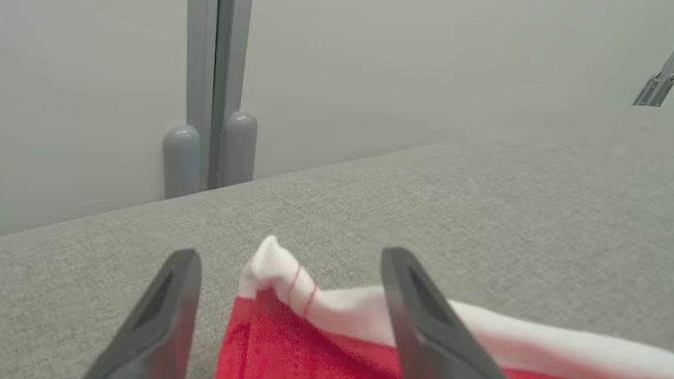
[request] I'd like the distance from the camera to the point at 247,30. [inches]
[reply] 18.6
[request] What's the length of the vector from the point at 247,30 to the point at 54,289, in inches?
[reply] 14.8
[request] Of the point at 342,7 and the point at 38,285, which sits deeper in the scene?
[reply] point at 342,7
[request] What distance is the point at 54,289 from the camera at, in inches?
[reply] 6.0
